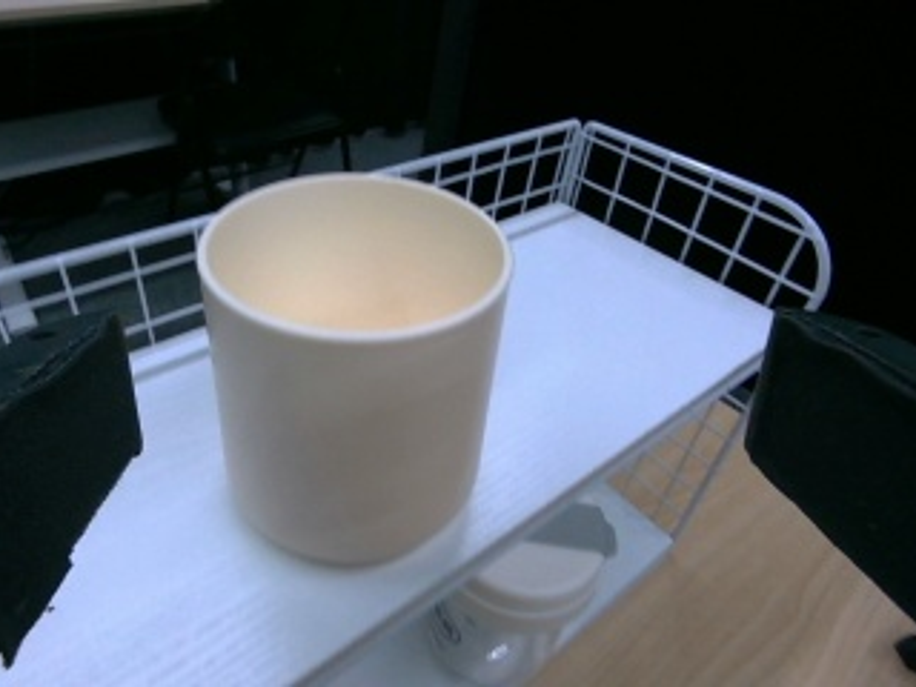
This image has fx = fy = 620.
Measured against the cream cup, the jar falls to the right in the image.
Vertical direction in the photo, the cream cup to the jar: down.
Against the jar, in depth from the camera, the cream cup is closer.
